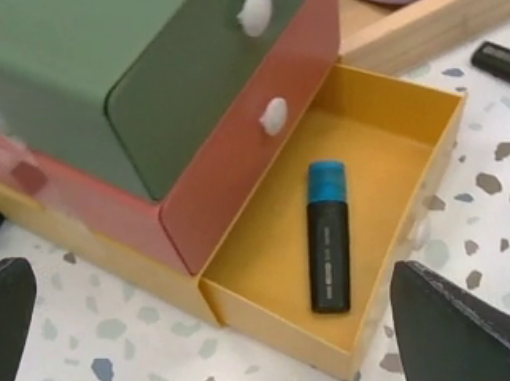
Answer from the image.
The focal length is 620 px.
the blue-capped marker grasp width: 2.5 centimetres.
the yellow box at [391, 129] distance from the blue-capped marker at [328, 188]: 7.3 centimetres.
